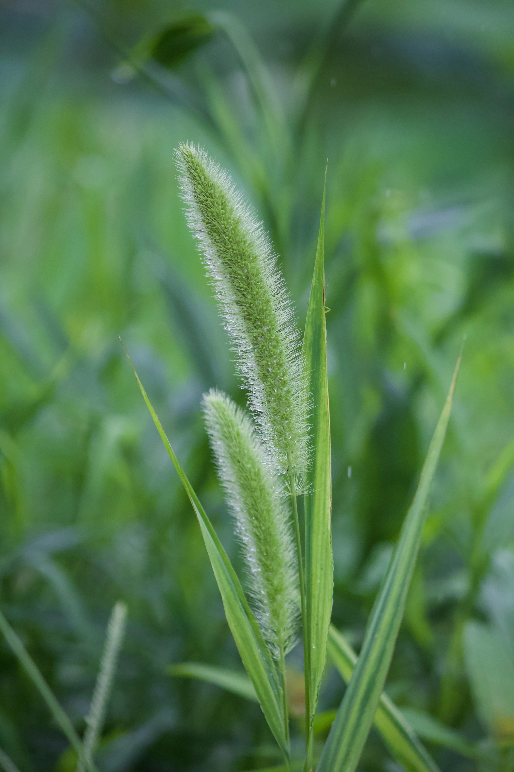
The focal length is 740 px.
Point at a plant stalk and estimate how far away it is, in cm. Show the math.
Pixel: (303, 604)
Endpoints: (287, 458), (308, 747)
Span in pixels = √((308 - 287)² + (747 - 458)²) = 290 px
Real span ≈ 7.1 cm
Distance from the camera = focal length · real span / span in pixels = 740 · 7.1 / 290 = 18.1 cm
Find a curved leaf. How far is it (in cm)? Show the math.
Pixel: (235, 607)
Endpoints: (127, 354), (287, 756)
Span in pixels = √((287 - 127)² + (756 - 354)²) = 433 px
Real span ≈ 11.0 cm
Distance from the camera = focal length · real span / span in pixels = 740 · 11.0 / 433 = 18.8 cm
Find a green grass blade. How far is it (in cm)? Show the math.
Pixel: (317, 480)
Endpoints: (313, 712), (325, 171)
Span in pixels = √((325 - 313)² + (712 - 171)²) = 541 px
Real span ≈ 13.6 cm
Distance from the camera = focal length · real span / span in pixels = 740 · 13.6 / 541 = 18.6 cm
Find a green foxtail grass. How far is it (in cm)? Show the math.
Pixel: (256, 519)
Endpoints: (220, 392), (289, 649)
Span in pixels = √((289 - 220)² + (649 - 392)²) = 266 px
Real span ≈ 6.6 cm
Distance from the camera = focal length · real span / span in pixels = 740 · 6.6 / 266 = 18.4 cm
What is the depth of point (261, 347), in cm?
17.2
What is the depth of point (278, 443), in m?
0.18
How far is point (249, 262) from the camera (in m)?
0.17
